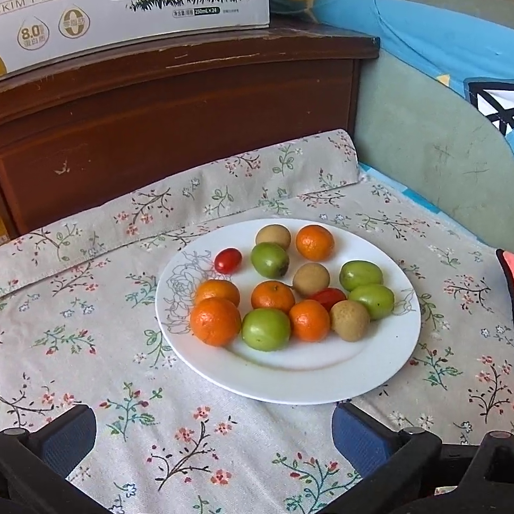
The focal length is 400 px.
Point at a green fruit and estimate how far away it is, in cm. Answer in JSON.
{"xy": [266, 328], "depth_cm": 25.0}
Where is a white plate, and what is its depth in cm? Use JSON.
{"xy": [334, 369], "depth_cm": 25.0}
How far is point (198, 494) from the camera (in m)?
0.21
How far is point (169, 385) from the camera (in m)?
0.26
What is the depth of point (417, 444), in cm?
8.7
